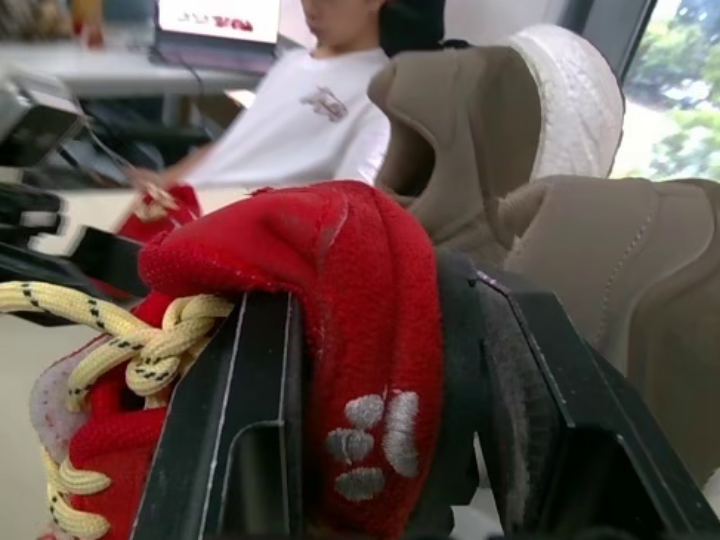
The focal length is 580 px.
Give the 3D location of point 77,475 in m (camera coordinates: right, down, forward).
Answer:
(-0.045, 0.033, 0.091)

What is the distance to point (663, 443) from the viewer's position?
6.4 cm

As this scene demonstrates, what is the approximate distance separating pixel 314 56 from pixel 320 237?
3.182ft

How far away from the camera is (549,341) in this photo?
0.073m

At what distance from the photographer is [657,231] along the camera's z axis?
14.4 cm

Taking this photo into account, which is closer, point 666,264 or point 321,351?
point 321,351

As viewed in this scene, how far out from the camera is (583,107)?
26.9 cm

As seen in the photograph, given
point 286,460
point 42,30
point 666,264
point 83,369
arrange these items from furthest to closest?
point 42,30, point 666,264, point 83,369, point 286,460

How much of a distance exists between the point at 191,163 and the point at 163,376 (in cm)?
93.6

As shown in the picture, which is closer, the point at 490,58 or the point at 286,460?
the point at 286,460

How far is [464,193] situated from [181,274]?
21.1cm

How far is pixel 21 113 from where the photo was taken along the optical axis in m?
0.247

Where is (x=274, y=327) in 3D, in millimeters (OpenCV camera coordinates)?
(-11, 7, 73)

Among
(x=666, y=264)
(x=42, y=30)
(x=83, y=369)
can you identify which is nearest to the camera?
(x=83, y=369)

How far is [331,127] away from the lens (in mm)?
933

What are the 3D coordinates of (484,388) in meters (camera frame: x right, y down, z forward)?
(0.016, 0.016, 0.078)

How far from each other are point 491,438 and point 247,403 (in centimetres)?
3.4

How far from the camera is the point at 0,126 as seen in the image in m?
0.250

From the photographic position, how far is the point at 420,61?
0.948 feet

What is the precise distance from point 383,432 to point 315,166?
887 millimetres

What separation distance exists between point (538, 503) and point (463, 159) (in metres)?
0.223

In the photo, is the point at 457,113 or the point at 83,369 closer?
the point at 83,369

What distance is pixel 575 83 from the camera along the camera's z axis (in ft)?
0.885
